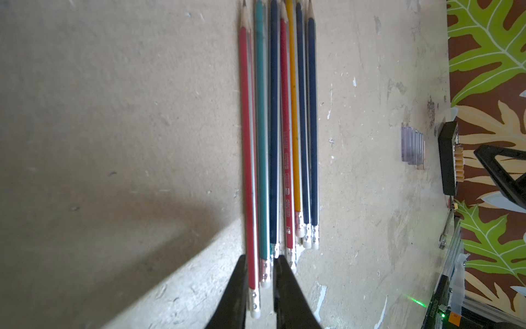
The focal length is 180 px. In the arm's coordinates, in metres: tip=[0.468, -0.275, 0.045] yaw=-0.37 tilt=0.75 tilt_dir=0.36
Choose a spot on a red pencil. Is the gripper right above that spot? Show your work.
Red pencil: at (250, 171)
Going straight down, the gripper lands at: (238, 248)
Error right in the image ≈ 0.006 m
Error up in the image ≈ 0.045 m
Image right, in the arm's axes = (cos(yaw), sin(yaw)) = (cos(-0.37), sin(-0.37)) = (0.932, -0.362)
Image up, in the arm's axes = (-sin(yaw), cos(yaw)) = (0.362, 0.932)
Move = error right · image right + error up · image up = 0.006 · (0.932, -0.362) + 0.045 · (0.362, 0.932) = (0.022, 0.040) m
Target = tip + move = (0.468, -0.275) + (0.022, 0.040) = (0.490, -0.235) m
Length of the move = √(0.022² + 0.040²) = 0.046 m
Lined up (within 0.02 m)? 0.046 ≥ 0.02, so no
